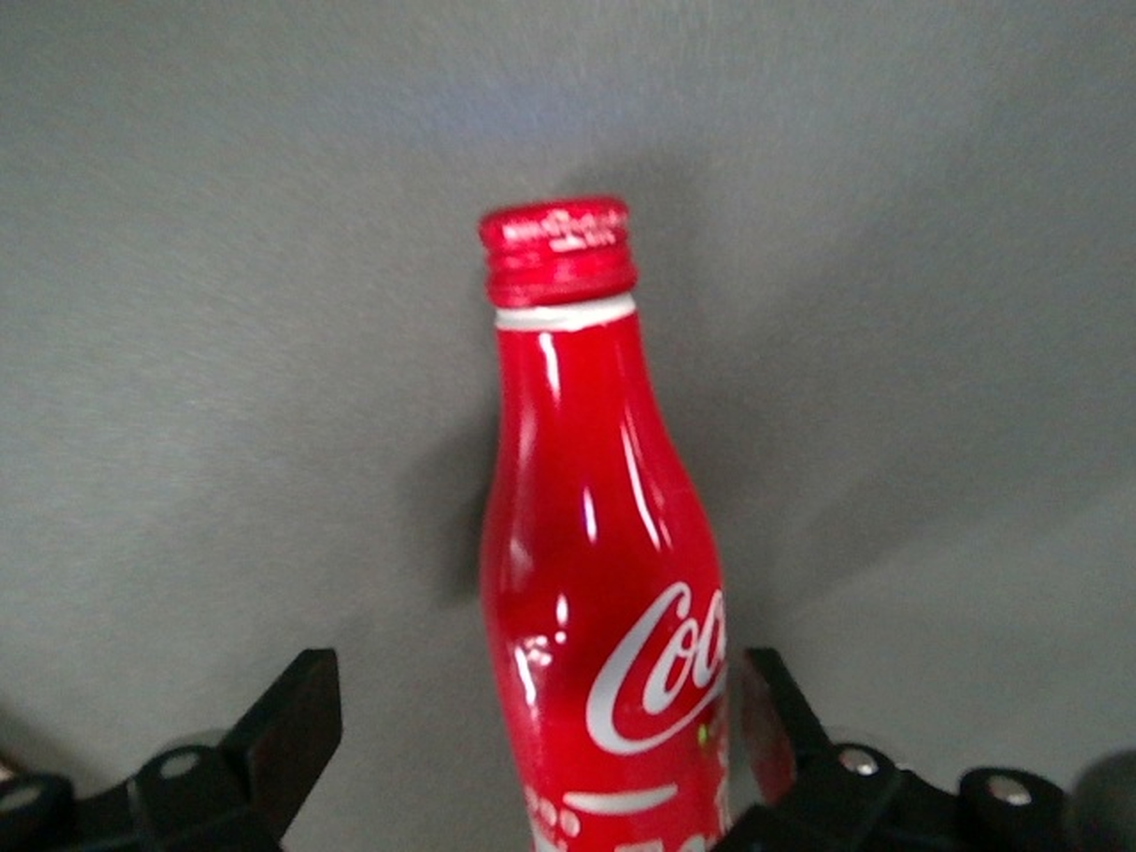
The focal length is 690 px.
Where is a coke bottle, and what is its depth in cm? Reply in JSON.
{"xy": [600, 577], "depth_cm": 12.6}
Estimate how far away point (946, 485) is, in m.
0.17
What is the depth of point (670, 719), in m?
0.13
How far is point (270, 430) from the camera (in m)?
0.16
